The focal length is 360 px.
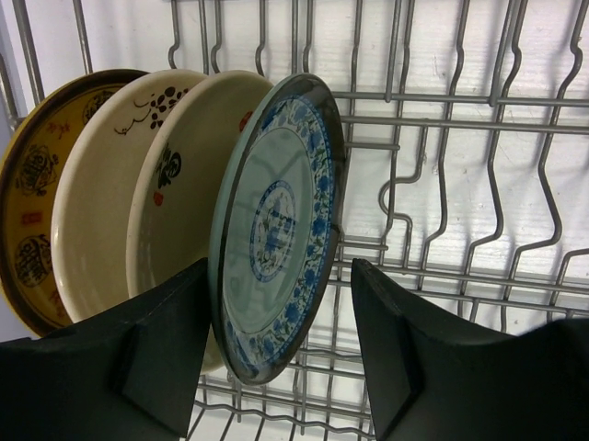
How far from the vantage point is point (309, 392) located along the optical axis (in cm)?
31.3

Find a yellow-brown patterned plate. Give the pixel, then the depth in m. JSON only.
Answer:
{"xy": [28, 184], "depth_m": 0.147}

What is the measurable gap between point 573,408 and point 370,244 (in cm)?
21.9

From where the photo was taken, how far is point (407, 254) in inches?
9.78

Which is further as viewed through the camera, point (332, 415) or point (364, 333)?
point (332, 415)

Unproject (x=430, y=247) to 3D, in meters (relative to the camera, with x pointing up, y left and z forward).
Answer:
(-0.015, -0.091, 0.245)

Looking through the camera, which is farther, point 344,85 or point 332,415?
point 332,415

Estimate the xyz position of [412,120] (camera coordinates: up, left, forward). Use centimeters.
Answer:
(6.3, -7.0, 21.6)

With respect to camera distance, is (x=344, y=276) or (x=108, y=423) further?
(x=344, y=276)

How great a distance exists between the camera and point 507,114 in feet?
0.678

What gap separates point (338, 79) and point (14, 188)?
174mm

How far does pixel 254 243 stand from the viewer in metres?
0.165

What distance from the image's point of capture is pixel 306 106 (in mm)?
178

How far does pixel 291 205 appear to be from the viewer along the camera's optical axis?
197 mm

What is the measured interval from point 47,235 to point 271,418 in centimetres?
25.9

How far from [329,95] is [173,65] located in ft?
0.373

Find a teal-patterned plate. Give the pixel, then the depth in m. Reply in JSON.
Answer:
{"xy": [276, 231], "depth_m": 0.187}

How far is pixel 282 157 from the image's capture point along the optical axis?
0.175m

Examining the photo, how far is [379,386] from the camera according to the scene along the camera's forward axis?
10.0 cm
